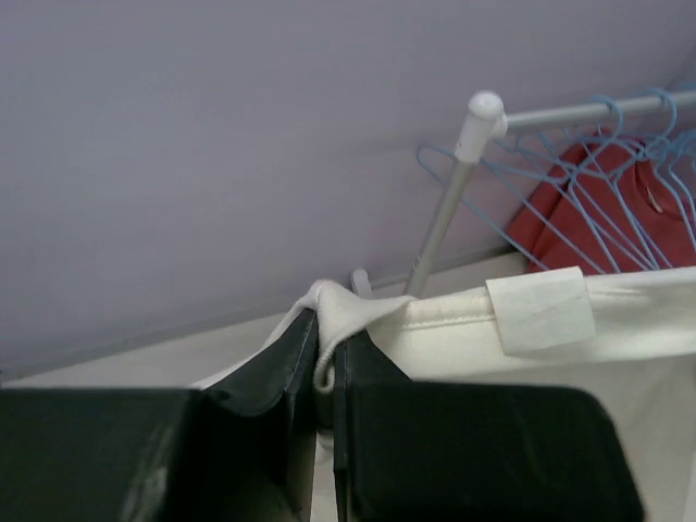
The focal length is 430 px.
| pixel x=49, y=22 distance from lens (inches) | 15 |
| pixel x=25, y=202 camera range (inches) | 19 |
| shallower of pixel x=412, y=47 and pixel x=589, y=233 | pixel x=412, y=47 |
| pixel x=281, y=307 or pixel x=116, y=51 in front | pixel x=116, y=51 |
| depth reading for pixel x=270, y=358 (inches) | 4 |
